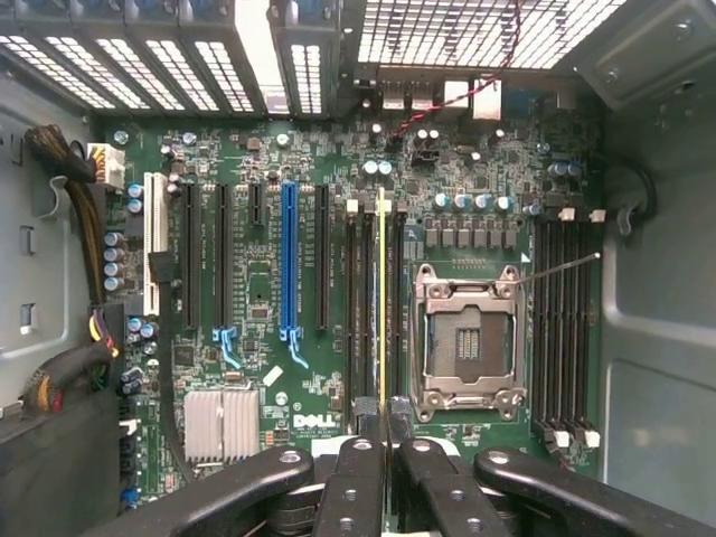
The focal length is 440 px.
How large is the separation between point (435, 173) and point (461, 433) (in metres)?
0.172

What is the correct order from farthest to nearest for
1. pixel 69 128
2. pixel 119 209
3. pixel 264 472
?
pixel 119 209 > pixel 69 128 > pixel 264 472

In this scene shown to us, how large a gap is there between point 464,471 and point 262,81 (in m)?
0.206

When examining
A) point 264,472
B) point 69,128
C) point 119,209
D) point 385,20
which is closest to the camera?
point 264,472

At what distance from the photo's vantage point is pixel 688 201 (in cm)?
22.9

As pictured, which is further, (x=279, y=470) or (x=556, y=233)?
(x=556, y=233)

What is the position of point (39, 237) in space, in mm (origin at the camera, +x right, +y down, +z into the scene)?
(-163, -19, 225)

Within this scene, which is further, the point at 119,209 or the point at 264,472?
the point at 119,209

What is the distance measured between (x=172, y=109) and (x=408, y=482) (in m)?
0.251

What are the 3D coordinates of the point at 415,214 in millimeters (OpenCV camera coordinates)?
(38, -39, 286)

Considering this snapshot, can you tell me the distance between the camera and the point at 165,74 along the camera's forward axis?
21.5 centimetres

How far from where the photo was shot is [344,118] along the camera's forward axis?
11.16 inches

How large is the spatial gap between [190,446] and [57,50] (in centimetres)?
22.1

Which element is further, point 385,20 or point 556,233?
point 556,233

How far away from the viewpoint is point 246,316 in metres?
0.281

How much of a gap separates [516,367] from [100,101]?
30.2cm

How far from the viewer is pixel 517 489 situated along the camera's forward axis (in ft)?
0.301

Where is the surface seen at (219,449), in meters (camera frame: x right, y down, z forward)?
(-0.085, 0.109, 0.273)

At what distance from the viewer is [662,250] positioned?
249mm

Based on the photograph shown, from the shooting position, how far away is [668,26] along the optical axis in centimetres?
18.2

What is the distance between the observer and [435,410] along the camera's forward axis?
289 mm

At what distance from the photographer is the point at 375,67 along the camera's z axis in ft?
0.821

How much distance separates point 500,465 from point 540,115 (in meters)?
0.258
